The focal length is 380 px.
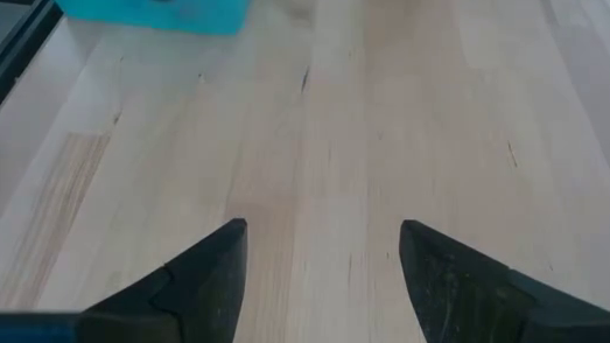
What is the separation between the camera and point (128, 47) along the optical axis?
32.4 cm

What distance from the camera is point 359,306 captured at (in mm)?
220

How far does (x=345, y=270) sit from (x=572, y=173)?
0.638ft

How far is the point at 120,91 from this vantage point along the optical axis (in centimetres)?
29.5

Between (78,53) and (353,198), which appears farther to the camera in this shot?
(78,53)

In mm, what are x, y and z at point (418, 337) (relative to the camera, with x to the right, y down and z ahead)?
(64, 94, 213)

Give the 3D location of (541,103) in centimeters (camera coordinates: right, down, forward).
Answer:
(20.2, -5.8, 33.2)

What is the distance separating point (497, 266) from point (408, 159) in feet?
0.690

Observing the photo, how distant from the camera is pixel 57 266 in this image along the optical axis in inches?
8.46

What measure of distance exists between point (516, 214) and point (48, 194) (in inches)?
12.43

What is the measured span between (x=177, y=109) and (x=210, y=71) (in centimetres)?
4.8

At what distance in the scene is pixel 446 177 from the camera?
27.8 cm

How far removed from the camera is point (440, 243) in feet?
0.296

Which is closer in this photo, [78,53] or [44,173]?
[44,173]

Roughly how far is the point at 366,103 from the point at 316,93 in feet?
0.136

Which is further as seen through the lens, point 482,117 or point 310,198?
point 482,117

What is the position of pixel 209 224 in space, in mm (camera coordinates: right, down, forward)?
(-61, 34, 239)

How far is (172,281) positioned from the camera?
69 millimetres

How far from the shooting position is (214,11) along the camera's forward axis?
0.323 metres

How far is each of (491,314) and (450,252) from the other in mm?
19

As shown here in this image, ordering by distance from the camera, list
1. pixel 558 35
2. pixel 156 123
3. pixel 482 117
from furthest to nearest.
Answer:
pixel 558 35 → pixel 482 117 → pixel 156 123

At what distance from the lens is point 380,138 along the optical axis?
0.293 meters

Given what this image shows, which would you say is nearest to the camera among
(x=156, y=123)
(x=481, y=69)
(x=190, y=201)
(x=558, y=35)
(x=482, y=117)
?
(x=190, y=201)
